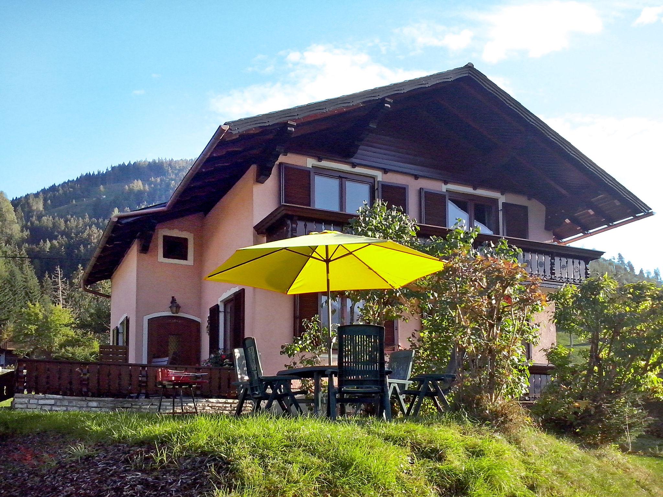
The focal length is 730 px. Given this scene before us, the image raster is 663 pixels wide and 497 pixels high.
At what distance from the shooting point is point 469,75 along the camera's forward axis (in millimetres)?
15133

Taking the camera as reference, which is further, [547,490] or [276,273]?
[276,273]

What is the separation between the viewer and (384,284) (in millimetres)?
9203

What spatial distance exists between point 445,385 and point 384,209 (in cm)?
354

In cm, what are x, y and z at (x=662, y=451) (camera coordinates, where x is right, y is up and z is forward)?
(491, -301, 1080)

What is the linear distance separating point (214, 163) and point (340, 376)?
7.11m

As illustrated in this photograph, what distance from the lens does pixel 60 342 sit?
3984cm

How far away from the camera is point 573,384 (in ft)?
31.4

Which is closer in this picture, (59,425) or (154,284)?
(59,425)

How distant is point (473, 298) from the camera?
8.66 metres

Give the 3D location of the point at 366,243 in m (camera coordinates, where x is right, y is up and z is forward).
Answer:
(0.38, 0.05, 7.96)

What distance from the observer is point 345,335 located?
24.2 ft

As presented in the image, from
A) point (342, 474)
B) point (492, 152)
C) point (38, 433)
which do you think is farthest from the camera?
point (492, 152)

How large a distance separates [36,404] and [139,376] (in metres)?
1.65

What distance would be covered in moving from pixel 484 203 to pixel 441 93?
2.81m

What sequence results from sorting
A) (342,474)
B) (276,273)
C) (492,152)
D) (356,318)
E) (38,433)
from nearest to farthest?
(342,474)
(38,433)
(276,273)
(356,318)
(492,152)

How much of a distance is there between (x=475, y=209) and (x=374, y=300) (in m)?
6.72

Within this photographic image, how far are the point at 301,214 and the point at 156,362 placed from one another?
648cm

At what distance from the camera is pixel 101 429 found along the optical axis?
250 inches

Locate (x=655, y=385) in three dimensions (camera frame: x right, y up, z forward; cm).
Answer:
(436, -185, 981)

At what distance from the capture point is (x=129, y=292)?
17844 mm

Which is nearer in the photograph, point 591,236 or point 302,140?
point 302,140

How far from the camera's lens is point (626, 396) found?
30.5 feet
